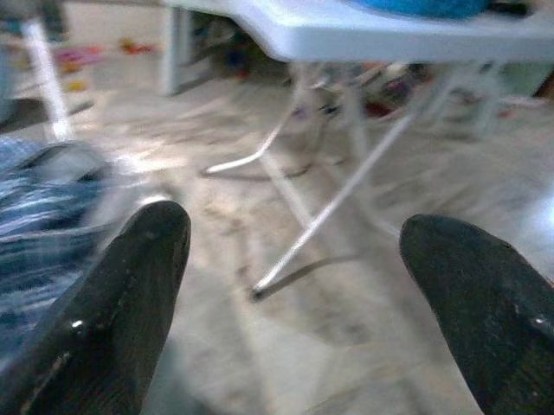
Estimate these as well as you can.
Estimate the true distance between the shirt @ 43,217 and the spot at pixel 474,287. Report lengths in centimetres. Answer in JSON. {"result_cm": 24.7}
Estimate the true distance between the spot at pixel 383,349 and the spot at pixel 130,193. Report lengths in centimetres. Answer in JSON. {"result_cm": 83.9}
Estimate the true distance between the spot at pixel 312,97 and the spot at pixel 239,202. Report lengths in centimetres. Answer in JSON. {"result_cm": 44.7}
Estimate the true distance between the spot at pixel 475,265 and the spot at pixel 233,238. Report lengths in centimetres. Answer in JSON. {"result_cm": 106.7}
